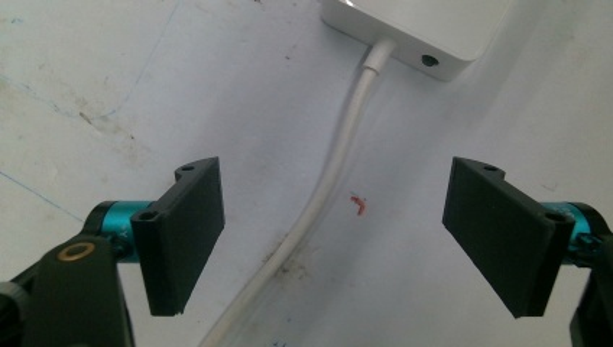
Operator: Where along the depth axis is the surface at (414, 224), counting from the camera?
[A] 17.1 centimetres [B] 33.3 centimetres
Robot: [A] 17.1 centimetres
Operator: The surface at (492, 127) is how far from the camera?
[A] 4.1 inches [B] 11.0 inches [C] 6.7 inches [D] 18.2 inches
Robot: [C] 6.7 inches
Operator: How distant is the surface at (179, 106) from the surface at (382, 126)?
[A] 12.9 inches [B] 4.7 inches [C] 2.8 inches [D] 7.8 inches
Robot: [B] 4.7 inches
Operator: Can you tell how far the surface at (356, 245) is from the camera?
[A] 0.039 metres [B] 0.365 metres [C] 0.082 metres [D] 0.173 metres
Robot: [D] 0.173 metres
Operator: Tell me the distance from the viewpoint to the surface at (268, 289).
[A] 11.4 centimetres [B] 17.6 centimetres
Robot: [B] 17.6 centimetres
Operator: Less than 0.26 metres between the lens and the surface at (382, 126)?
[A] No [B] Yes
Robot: [B] Yes
